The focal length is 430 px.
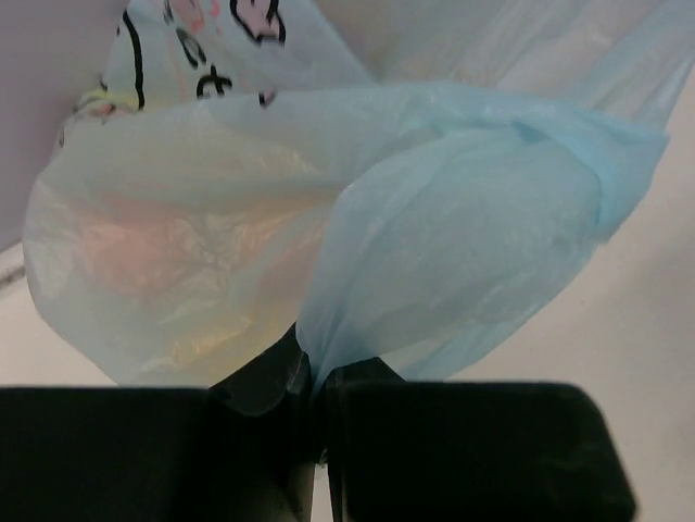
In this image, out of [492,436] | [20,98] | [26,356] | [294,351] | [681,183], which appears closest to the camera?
[492,436]

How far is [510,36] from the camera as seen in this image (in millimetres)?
400

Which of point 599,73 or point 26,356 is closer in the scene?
point 26,356

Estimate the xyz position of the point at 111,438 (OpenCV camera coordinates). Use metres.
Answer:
(-0.018, 0.013, 0.032)

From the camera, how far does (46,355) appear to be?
0.30 metres

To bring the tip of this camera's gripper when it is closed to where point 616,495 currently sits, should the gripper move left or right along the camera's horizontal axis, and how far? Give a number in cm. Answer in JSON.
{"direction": "right", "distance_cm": 2.4}

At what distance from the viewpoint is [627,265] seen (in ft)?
1.15

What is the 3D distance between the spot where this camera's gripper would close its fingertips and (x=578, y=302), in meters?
0.27

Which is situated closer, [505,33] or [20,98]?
[20,98]

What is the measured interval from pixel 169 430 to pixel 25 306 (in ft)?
1.14

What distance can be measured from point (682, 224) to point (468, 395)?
0.43 metres

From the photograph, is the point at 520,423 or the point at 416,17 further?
the point at 416,17

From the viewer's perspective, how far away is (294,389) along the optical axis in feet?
0.27

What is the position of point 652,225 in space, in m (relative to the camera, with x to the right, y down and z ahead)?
(0.264, -0.036, 0.358)

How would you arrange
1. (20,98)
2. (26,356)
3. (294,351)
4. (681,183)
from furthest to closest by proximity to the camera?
(681,183), (26,356), (20,98), (294,351)

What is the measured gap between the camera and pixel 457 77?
396 millimetres

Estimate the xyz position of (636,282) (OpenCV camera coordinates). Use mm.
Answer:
(241, 12, 345)

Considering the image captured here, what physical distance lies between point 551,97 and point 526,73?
0.03 m

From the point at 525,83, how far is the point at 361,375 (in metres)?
0.40

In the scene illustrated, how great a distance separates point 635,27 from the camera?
0.41 m

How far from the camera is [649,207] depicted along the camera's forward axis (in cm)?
36.3

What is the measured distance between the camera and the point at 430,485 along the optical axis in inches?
1.17

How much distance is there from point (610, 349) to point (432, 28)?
0.32 metres

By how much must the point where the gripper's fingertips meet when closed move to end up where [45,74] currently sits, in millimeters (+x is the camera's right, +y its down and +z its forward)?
(-165, -127, 90)

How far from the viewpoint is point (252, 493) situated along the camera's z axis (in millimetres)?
62

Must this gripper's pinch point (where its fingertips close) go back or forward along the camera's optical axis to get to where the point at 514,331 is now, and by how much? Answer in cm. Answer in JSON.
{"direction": "forward", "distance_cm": 16.4}

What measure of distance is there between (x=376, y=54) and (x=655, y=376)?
355 millimetres
